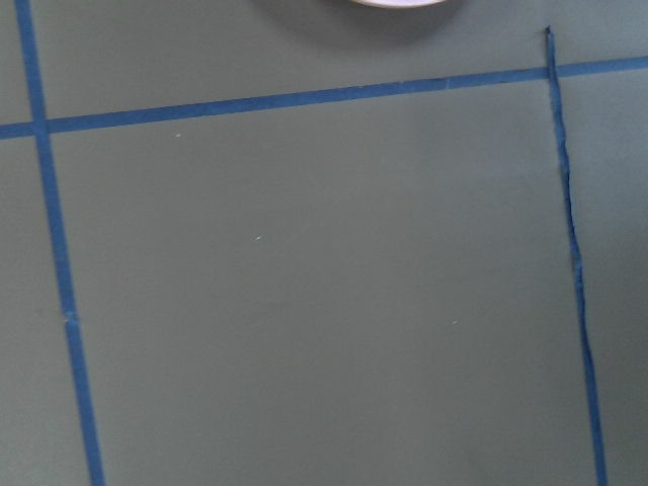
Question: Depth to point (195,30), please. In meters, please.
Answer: The camera is 0.350 meters from point (195,30).

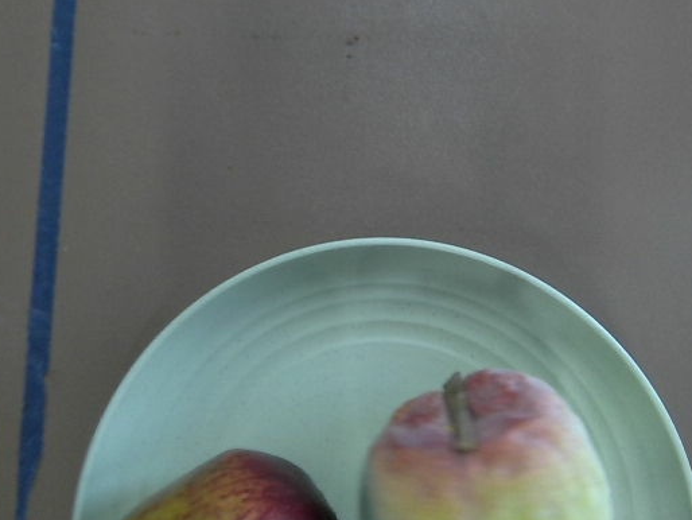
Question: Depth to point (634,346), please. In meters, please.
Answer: The camera is 0.258 meters from point (634,346).

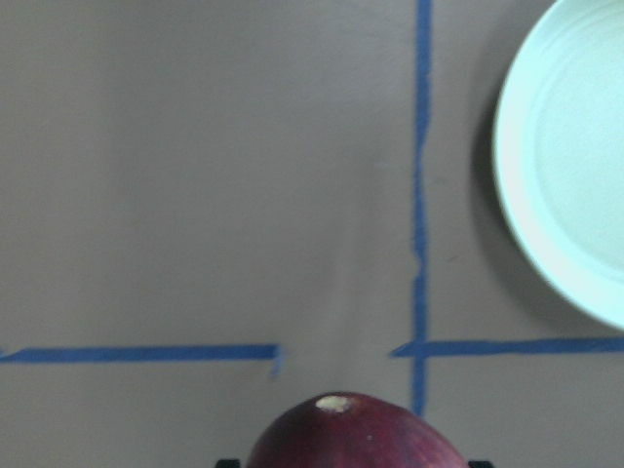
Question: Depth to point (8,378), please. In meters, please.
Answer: The camera is 0.295 meters from point (8,378).

